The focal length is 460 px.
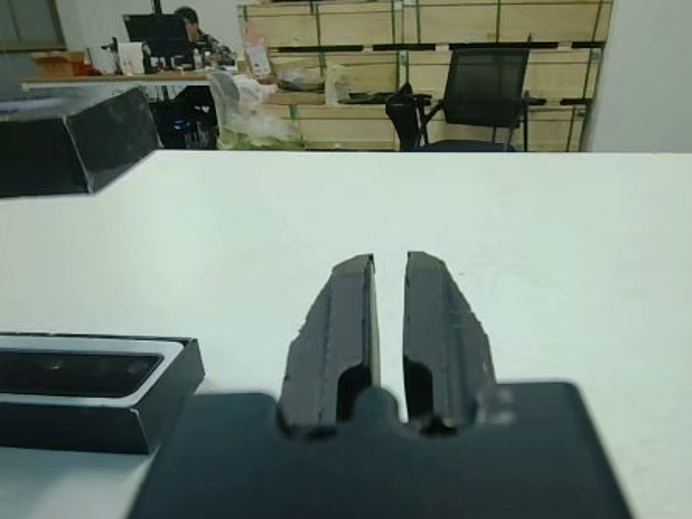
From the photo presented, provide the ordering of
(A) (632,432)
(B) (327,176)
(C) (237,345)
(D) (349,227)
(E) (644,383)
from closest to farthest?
(A) (632,432), (E) (644,383), (C) (237,345), (D) (349,227), (B) (327,176)

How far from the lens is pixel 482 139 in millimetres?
2530

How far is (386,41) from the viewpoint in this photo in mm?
2805

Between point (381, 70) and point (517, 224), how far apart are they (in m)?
2.719

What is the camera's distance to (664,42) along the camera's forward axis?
84.96 inches

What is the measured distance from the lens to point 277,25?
3005 mm

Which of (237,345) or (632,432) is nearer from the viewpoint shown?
(632,432)

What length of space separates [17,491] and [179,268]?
0.189 m

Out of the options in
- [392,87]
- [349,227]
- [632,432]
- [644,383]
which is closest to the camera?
[632,432]

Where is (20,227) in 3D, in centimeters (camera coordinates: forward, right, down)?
(43.7, -28.6, -2.7)

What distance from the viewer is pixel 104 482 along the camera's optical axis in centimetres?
16.8

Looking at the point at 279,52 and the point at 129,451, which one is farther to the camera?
the point at 279,52

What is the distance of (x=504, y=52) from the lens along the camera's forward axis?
89.63 inches

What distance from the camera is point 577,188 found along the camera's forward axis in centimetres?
47.3

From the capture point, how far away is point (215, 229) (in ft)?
1.345

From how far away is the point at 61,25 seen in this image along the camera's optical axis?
4.815 m

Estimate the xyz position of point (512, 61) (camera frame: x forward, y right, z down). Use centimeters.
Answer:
(225.6, 81.7, -97.3)

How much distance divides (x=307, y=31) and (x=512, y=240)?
2.970m

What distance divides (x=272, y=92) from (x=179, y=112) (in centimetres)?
155.7

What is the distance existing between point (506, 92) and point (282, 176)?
2.052m

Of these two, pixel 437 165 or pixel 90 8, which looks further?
pixel 90 8

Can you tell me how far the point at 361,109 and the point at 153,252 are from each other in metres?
2.510

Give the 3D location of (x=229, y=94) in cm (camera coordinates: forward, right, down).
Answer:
(272.0, -64.7, -92.5)
